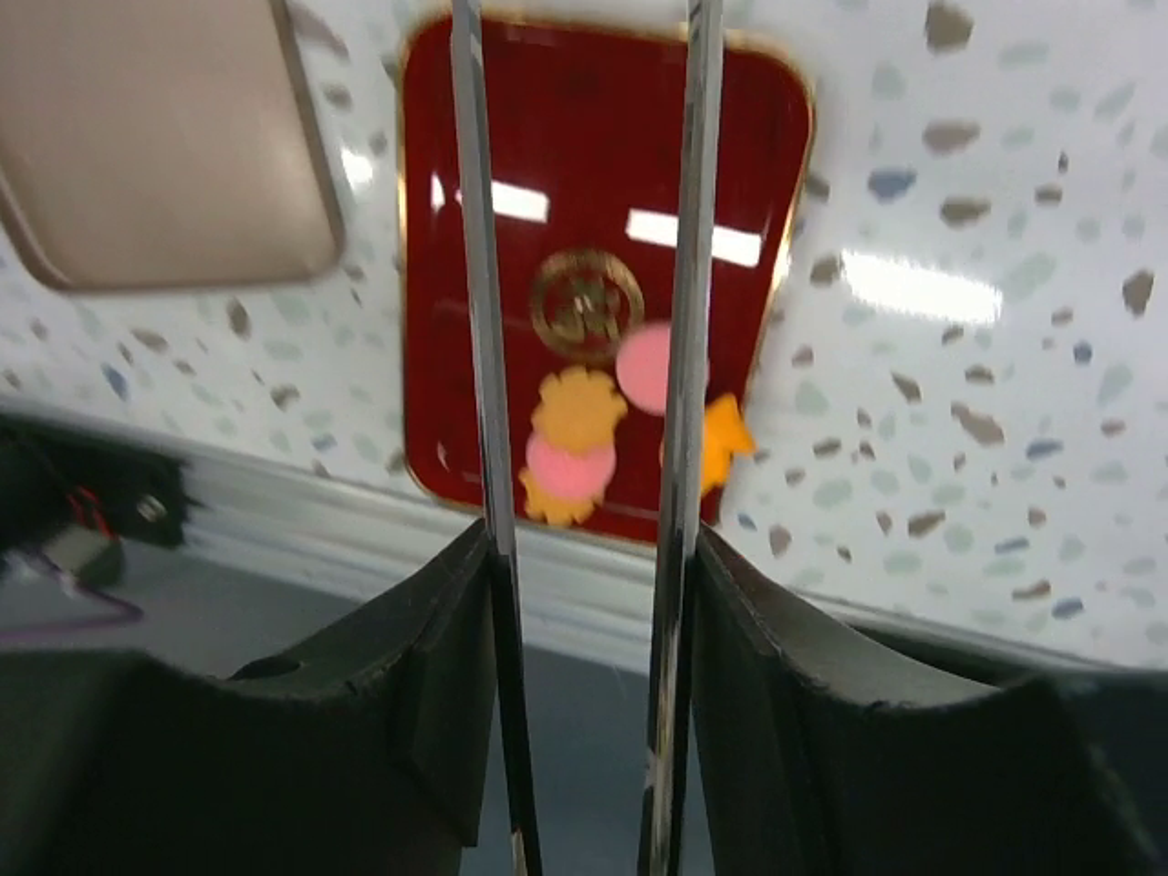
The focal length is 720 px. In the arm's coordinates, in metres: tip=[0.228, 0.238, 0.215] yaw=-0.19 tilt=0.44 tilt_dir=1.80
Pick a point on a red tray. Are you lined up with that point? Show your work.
Red tray: at (581, 99)
Where the gripper would land: (681, 287)
Error right in the image ≈ -0.045 m
Error up in the image ≈ 0.078 m
Image right, in the arm's axes = (cos(yaw), sin(yaw)) = (cos(-0.19), sin(-0.19)) = (0.982, -0.189)
Image up, in the arm's axes = (-sin(yaw), cos(yaw)) = (0.189, 0.982)
Move = error right · image right + error up · image up = -0.045 · (0.982, -0.189) + 0.078 · (0.189, 0.982) = (-0.029, 0.085) m
New position = tip + move = (0.228, 0.238) + (-0.029, 0.085) = (0.199, 0.323) m
Length of the move = √((-0.029)² + 0.085²) = 0.090 m
Lined up (within 0.02 m)? 0.090 ≥ 0.02, so no
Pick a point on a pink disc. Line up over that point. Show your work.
Pink disc: at (570, 475)
Where the gripper would land: (681, 287)
Error right in the image ≈ -0.049 m
Error up in the image ≈ -0.092 m
Image right, in the arm's axes = (cos(yaw), sin(yaw)) = (cos(-0.19), sin(-0.19)) = (0.982, -0.189)
Image up, in the arm's axes = (-sin(yaw), cos(yaw)) = (0.189, 0.982)
Move = error right · image right + error up · image up = -0.049 · (0.982, -0.189) + (-0.092) · (0.189, 0.982) = (-0.066, -0.081) m
New position = tip + move = (0.228, 0.238) + (-0.066, -0.081) = (0.162, 0.157) m
Length of the move = √((-0.066)² + (-0.081)²) = 0.104 m
Lined up before the move (within 0.02 m)? 0.104 ≥ 0.02, so no
